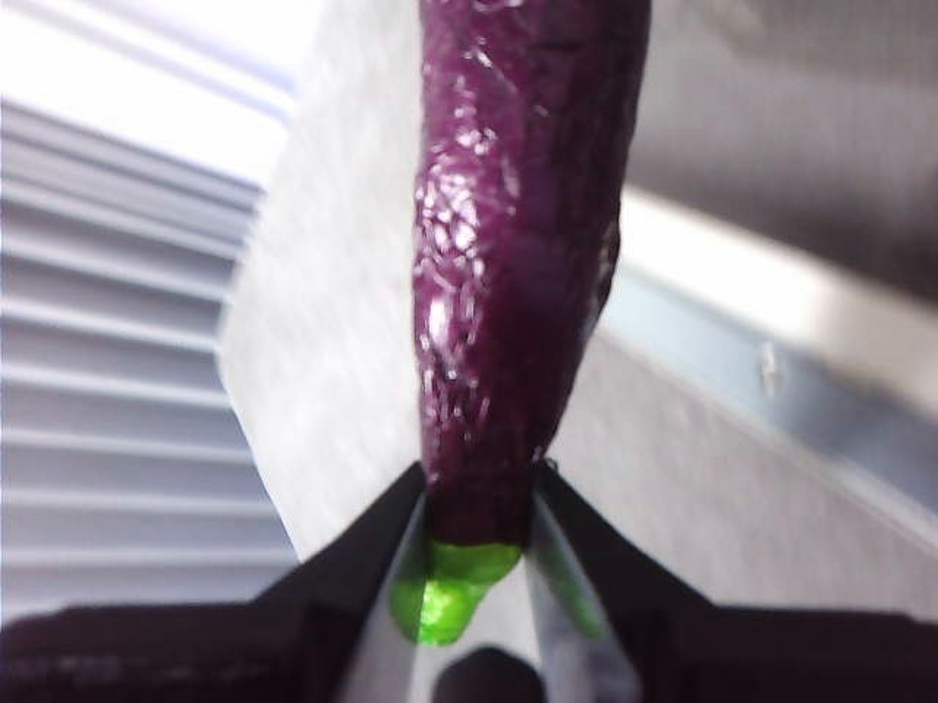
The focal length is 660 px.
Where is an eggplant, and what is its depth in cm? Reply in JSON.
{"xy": [532, 81], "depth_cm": 8.9}
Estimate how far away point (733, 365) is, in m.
0.229
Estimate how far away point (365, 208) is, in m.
0.477
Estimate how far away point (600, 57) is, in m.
0.089
